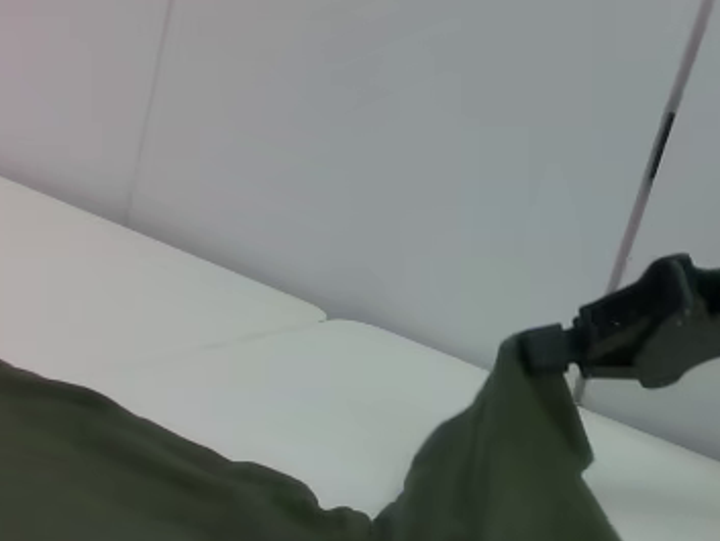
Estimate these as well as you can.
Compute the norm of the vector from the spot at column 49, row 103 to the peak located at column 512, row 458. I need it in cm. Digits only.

60.3

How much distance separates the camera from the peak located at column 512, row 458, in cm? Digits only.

52.8

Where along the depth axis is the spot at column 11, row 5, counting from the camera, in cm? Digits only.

100.7

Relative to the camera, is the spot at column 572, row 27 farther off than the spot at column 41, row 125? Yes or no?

No.

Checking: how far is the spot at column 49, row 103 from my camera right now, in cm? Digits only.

100.4

